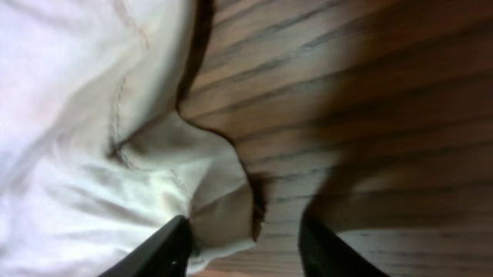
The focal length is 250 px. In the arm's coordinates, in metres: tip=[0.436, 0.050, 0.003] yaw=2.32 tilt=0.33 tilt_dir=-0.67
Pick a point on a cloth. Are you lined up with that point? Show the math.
Cloth: at (110, 168)
Going straight down, the gripper lands at: (249, 216)
Gap right in the picture ≈ -0.065 m
Gap up in the picture ≈ 0.011 m
Picture right, in the arm's axes = (cos(yaw), sin(yaw)) = (cos(2.32), sin(2.32)) = (-0.681, 0.732)
Picture up, in the arm's axes = (-sin(yaw), cos(yaw)) = (-0.732, -0.681)
Move = gap right × picture right + gap up × picture up = -0.065 × (-0.681, 0.732) + 0.011 × (-0.732, -0.681) = (0.036, -0.055) m
Goal = tip + move = (0.436, 0.050) + (0.036, -0.055) = (0.472, -0.005) m
Distance to move = √(0.036² + (-0.055)²) = 0.066 m
Lined up (within 0.02 m)? 0.066 ≥ 0.02, so no
